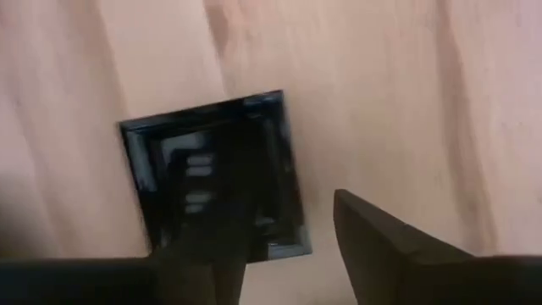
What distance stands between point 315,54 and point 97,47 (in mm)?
90

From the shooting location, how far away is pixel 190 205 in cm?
10.8

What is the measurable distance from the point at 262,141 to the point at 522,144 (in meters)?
0.106

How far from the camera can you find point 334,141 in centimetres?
11.4

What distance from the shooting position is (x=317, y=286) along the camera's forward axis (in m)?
0.124

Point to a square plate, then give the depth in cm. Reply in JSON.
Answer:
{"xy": [207, 173], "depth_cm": 10.7}

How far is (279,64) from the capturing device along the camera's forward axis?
0.364 ft

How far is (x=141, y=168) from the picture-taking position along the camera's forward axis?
4.16 inches

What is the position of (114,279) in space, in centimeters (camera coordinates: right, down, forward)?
(-2.0, 1.6, 3.5)

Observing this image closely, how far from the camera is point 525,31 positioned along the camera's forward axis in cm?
10.5

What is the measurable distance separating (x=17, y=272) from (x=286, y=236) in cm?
8.6

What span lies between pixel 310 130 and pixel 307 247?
4.8 cm

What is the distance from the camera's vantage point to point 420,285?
0.185ft

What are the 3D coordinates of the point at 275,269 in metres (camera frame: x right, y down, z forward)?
(0.003, 0.052, 0.124)

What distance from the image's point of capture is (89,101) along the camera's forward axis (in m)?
0.117
